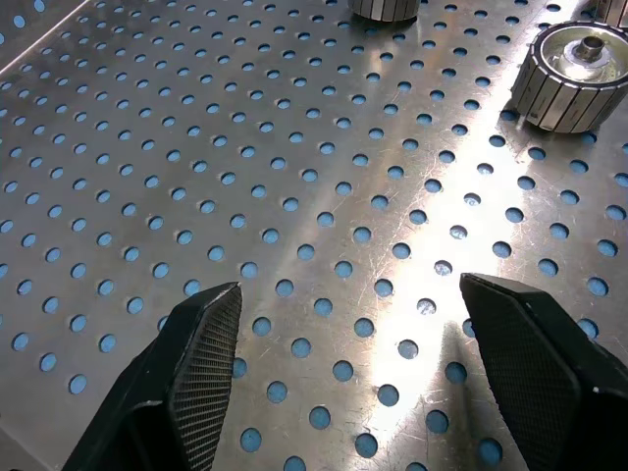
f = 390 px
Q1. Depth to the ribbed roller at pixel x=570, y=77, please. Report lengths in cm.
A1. roughly 13.0 centimeters

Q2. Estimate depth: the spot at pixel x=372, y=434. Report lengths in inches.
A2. roughly 4.2 inches

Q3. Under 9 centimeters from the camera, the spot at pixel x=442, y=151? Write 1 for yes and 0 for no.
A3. 0

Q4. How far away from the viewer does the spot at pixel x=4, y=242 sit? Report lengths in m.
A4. roughly 0.152 meters

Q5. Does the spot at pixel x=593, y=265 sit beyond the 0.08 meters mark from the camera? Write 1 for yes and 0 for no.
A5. 1

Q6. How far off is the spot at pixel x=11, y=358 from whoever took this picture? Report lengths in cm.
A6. roughly 12.8 centimeters

